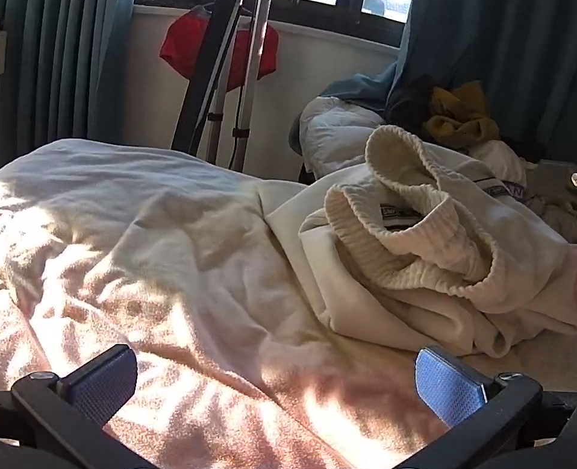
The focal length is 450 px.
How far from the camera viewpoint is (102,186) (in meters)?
0.470

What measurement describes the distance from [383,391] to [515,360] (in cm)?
17.7

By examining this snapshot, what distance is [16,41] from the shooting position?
136.4 cm

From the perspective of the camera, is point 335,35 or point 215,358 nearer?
point 215,358

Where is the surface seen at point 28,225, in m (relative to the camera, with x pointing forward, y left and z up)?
(0.378, 0.247, 0.009)

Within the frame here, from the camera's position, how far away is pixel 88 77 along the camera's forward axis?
144.0 centimetres

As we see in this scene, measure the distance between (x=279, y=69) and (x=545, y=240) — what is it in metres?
1.263

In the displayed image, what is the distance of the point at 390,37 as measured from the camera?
1.529 meters

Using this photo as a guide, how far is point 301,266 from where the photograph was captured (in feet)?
1.384

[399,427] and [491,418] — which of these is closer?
[491,418]

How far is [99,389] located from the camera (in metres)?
0.108

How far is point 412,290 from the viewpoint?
0.363 m

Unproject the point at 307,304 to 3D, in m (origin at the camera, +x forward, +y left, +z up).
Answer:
(0.404, -0.017, -0.063)

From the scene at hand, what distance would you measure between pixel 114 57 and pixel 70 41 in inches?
7.24

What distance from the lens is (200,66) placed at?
822 millimetres

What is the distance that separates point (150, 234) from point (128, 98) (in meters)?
1.333

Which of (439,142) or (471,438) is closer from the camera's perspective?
(471,438)

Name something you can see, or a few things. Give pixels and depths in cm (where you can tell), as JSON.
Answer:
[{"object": "bed", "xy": [63, 257], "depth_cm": 35.3}, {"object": "crumpled cream sweatshirt", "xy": [430, 257], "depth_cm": 34.6}, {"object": "folded metal stand", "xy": [226, 64]}]
